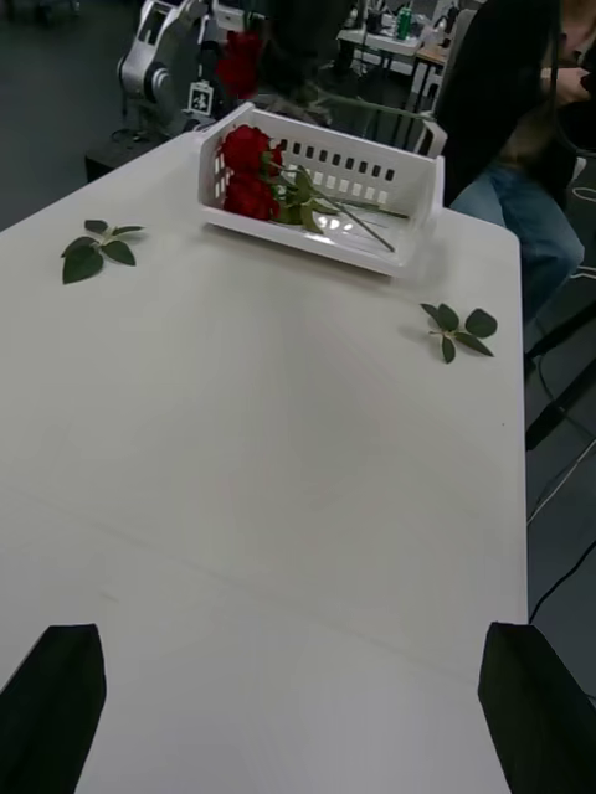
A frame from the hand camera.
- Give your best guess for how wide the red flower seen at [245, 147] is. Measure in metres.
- 0.064 m
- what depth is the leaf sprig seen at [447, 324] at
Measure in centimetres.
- 68.3 cm
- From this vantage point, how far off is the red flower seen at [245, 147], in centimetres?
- 72.1 cm
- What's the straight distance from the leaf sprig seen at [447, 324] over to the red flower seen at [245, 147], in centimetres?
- 39.8 cm
